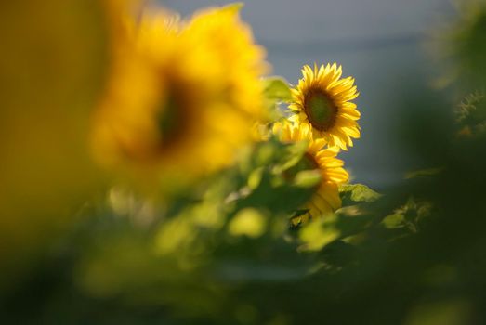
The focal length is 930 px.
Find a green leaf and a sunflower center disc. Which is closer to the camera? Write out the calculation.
Green leaf: pixel (357, 194), depth ≈ 216.8 cm
Sunflower center disc: pixel (170, 120), depth ≈ 98.8 cm
Depths: 98.8 < 216.8
Closer to the camera: sunflower center disc
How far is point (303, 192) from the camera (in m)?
1.205
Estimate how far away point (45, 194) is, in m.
0.866
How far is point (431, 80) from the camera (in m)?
0.972
